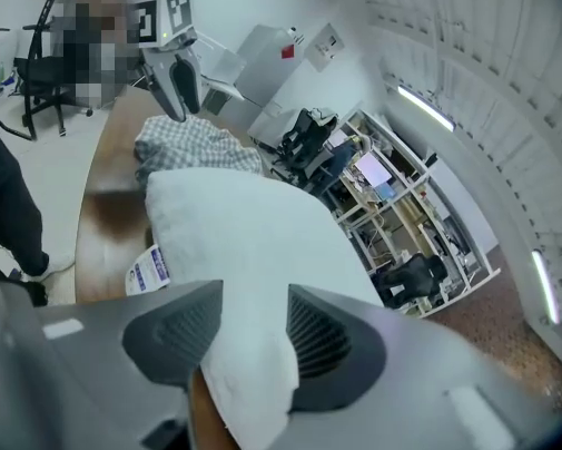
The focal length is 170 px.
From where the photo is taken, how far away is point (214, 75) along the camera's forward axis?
802mm

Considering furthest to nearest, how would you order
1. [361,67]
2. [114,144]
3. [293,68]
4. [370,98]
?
[370,98]
[361,67]
[293,68]
[114,144]

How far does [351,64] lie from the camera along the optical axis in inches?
70.58

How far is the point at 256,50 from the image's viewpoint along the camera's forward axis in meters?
1.108

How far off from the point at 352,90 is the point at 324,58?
97.7cm

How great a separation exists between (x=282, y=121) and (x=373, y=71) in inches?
76.66

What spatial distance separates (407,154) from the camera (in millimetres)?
2474

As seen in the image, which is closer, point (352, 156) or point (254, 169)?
point (254, 169)

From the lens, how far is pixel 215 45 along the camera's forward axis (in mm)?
645

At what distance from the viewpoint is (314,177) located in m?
1.955

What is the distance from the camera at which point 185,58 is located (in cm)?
15.5

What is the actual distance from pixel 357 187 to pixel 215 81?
2078 millimetres

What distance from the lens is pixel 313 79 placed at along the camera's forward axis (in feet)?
6.071

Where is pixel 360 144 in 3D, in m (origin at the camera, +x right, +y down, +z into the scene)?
(1.106, -1.059, 2.059)

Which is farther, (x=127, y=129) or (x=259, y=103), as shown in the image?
(x=259, y=103)

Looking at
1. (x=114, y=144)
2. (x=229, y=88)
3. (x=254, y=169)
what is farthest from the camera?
(x=229, y=88)

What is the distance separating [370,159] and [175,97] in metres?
2.906

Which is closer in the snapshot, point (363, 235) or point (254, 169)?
point (254, 169)

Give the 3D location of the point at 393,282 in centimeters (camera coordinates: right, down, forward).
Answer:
(125.4, 66.6, 173.6)

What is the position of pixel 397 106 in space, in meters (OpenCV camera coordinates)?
(2.555, -2.346, 2.687)

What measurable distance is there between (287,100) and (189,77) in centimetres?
238.7

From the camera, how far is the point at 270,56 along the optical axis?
115.5 cm

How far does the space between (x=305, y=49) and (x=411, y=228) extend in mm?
2889
